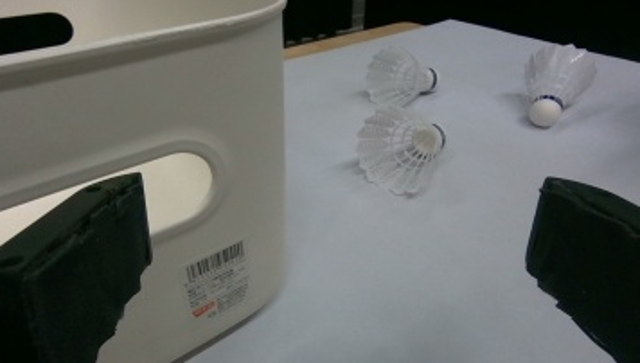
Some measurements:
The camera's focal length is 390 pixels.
The picture puts the white plastic bin at pixel [99, 141] at a depth of 10 centimeters.
The picture puts pixel [371, 148] at a depth of 30 centimeters.
The picture puts pixel [457, 9] at a depth of 112 centimeters.
